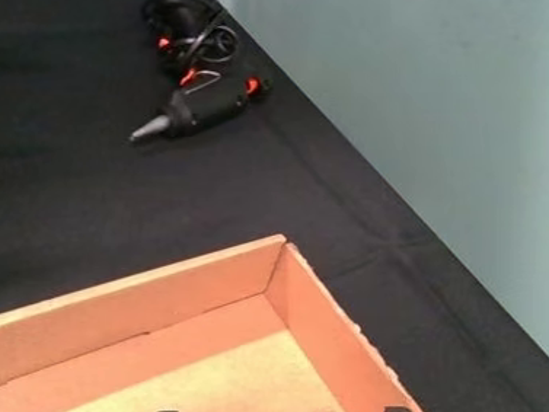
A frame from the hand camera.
Prompt: Of the spot at pixel 63,181 and the spot at pixel 47,335, which is a longer way from the camera?
Response: the spot at pixel 63,181

Prompt: Which one's nearer, the spot at pixel 124,216 or the spot at pixel 125,376?
Response: the spot at pixel 125,376

Prompt: The spot at pixel 239,297 closer than 8 in to the lens? Yes or no?
Response: no

Prompt: Tell me if the spot at pixel 252,169 is farther away than the spot at pixel 460,229. Yes or no?
Response: no

Prompt: Find the distance between the spot at pixel 125,376 and the spot at pixel 460,229. Answer in inches. Roughly is fine.
Response: approximately 21 in

Prompt: What is the Euclidean distance between the spot at pixel 124,216 and the spot at pixel 252,169 in inches? Roughly is fine.
Response: approximately 4 in

